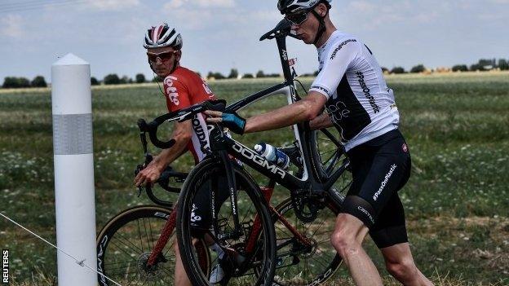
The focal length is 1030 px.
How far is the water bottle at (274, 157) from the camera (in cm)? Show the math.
Endpoints: (254, 145), (289, 164)
Real size: about 27.7 cm
Apparent size = sqrt((289 - 254)^2 + (164 - 145)^2) = 40 px
Distance = focal length * real size / apparent size = 1030 * 27.7 / 40 = 713.3 cm
